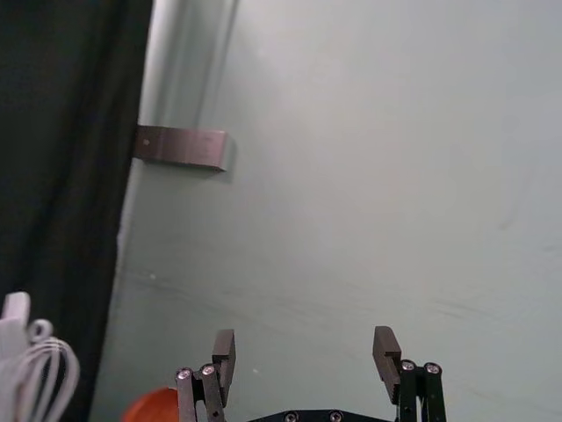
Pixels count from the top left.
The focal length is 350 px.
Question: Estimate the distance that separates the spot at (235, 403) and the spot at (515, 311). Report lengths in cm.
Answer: Around 59.2 cm, point to point.

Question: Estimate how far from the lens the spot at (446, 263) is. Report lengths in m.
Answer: I'd say 0.652 m.

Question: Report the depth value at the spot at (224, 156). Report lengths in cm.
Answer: Around 80.4 cm.

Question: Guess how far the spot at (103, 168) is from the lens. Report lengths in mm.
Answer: The camera is 844 mm from the spot at (103, 168).

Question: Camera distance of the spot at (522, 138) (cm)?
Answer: The depth is 63.4 cm.

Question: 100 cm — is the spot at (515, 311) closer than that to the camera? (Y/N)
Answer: Y

